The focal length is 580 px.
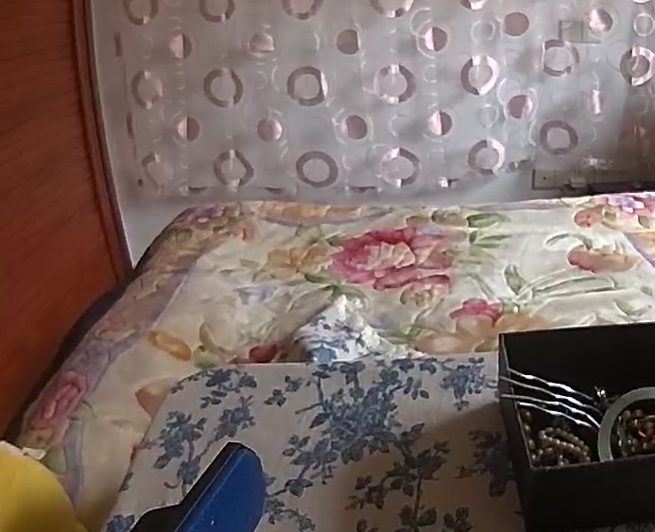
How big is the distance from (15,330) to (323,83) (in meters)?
1.498

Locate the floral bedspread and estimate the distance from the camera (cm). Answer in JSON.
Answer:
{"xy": [424, 272], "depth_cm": 121.2}

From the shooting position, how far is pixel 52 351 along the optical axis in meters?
1.077

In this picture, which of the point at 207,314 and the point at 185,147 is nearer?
the point at 207,314

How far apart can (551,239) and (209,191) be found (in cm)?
146.9

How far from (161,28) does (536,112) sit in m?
1.500

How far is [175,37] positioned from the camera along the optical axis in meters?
2.080

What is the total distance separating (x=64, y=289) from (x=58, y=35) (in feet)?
1.731

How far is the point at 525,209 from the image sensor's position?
1450mm

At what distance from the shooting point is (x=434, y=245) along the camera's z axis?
1.323 metres

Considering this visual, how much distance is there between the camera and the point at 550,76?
2.006m

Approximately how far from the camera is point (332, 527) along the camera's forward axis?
0.318 meters

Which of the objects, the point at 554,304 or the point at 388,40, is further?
the point at 388,40

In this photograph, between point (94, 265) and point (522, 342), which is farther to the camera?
point (94, 265)

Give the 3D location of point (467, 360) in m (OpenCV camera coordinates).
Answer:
(0.108, 0.074, 0.442)

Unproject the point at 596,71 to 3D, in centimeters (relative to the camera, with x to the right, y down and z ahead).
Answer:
(98.7, -76.1, 195.7)

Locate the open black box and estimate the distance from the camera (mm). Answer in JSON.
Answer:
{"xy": [618, 423], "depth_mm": 297}

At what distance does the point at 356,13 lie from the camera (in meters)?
1.992

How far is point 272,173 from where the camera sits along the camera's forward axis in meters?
2.273
